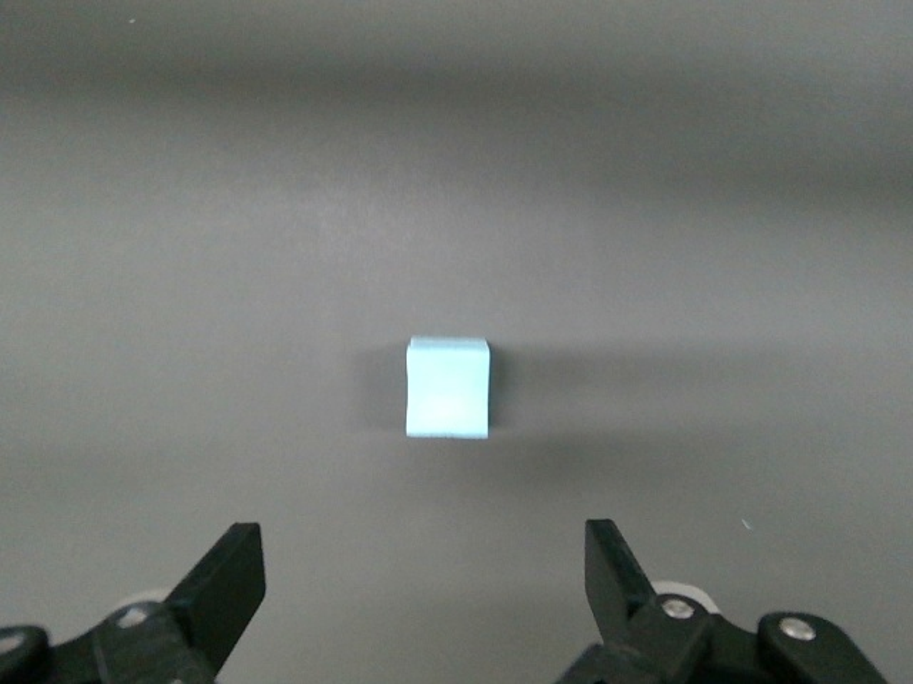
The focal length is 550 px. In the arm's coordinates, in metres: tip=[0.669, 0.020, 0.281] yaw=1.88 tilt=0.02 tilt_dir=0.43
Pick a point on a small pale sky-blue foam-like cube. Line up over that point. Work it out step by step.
Small pale sky-blue foam-like cube: at (445, 366)
Spot straight below the gripper: (445, 402)
Gap right in the picture ≈ 0.001 m
Gap up in the picture ≈ 0.026 m
Picture right, in the arm's axes = (cos(yaw), sin(yaw)) = (cos(1.88), sin(1.88)) = (-0.304, 0.953)
Picture up, in the arm's axes = (-sin(yaw), cos(yaw)) = (-0.953, -0.304)
Move = gap right × picture right + gap up × picture up = 0.001 × (-0.304, 0.953) + 0.026 × (-0.953, -0.304) = (-0.025, -0.007) m
Target = tip + move = (0.669, 0.020) + (-0.025, -0.007) = (0.644, 0.013) m
Length of the move = √((-0.025)² + (-0.007)²) = 0.026 m
Already lined up (within 0.02 m)? 0.026 ≥ 0.02, so no
